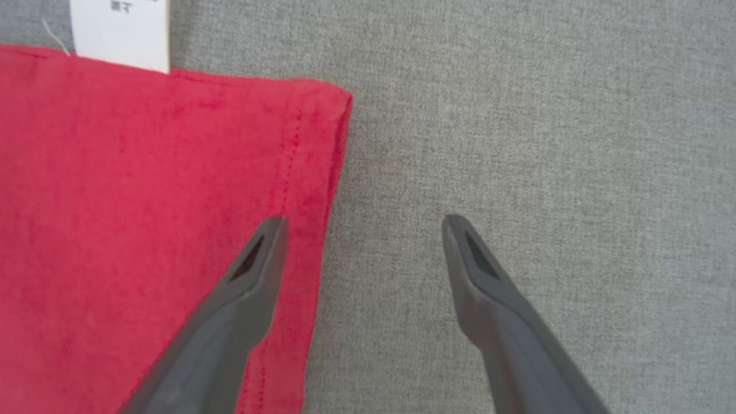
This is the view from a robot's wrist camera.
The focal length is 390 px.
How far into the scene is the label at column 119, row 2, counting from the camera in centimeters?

Approx. 10.3 cm

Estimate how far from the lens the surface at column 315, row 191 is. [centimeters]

Approx. 11.9 cm

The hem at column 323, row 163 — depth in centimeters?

Approx. 11.9 cm

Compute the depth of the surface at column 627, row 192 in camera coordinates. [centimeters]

Approx. 12.8 cm

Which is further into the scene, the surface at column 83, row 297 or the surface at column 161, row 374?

The surface at column 83, row 297

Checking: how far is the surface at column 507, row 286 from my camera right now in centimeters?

Approx. 8.0 cm

